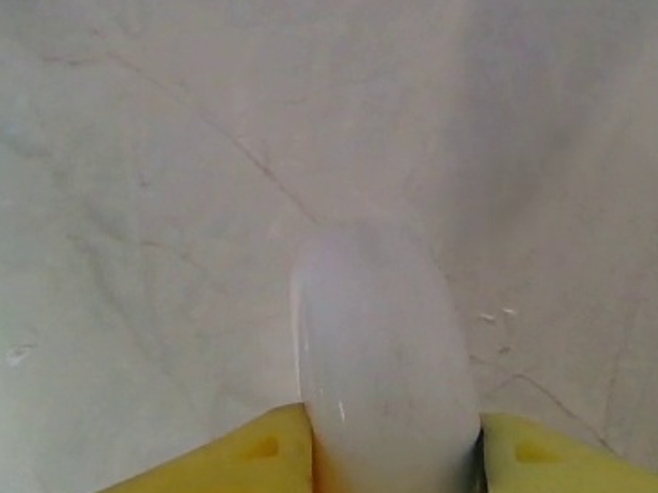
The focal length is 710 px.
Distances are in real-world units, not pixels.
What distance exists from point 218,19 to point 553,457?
0.132m

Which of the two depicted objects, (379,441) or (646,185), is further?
(646,185)

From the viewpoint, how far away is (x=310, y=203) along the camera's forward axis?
0.150 m

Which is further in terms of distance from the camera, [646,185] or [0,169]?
[0,169]

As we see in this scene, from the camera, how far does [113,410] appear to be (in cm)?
17.7

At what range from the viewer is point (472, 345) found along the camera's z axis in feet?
0.420

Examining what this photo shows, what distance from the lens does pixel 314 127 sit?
0.497 ft

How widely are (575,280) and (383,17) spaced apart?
6.7 cm

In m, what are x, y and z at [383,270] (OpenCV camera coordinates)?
(0.007, 0.003, 0.088)

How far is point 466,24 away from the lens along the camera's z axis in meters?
0.134

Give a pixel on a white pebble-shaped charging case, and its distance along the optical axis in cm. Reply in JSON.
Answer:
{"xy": [383, 383], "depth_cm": 8.1}

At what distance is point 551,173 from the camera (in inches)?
4.80

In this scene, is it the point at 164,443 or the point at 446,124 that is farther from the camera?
the point at 164,443

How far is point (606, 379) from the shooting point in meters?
0.114

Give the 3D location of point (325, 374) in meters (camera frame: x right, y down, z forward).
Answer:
(0.000, 0.015, 0.084)

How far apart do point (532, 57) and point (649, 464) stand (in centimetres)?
7.2

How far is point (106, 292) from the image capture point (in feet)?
0.599

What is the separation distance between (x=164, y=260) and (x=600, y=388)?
103mm
